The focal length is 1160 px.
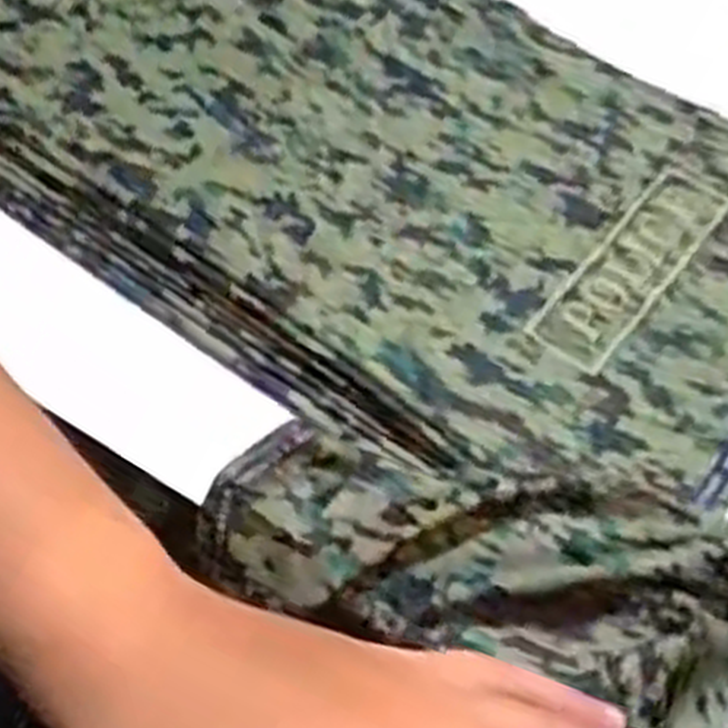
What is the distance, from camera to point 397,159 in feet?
1.81

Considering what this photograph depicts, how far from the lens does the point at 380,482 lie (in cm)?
43.2

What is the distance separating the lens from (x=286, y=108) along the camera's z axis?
558mm

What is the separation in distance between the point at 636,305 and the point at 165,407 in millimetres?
205

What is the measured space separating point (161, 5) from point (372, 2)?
0.11 m

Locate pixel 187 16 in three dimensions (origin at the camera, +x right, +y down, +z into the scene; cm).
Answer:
(-9.0, -17.6, 59.6)

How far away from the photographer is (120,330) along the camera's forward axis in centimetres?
48.8

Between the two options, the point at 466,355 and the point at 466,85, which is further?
the point at 466,85

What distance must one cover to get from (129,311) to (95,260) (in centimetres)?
2.8

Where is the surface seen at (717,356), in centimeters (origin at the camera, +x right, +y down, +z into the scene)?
(14.3, -0.2, 50.6)

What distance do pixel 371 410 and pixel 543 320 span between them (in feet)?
0.30

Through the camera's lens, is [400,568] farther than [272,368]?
No

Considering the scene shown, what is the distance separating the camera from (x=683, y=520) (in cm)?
43.7

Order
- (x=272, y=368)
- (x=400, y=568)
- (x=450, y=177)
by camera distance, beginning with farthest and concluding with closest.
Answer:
(x=450, y=177)
(x=272, y=368)
(x=400, y=568)

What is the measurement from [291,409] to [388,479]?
0.176 feet

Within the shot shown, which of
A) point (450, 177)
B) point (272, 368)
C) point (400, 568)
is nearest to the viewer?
point (400, 568)

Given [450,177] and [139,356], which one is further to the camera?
[450,177]

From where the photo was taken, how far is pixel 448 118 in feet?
1.87

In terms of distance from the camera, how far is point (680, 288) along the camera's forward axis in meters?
0.53

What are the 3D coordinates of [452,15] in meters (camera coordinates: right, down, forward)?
(0.043, -0.177, 0.617)

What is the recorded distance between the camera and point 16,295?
503mm

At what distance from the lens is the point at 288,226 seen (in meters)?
0.52

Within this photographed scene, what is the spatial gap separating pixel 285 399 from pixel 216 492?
5.4 centimetres
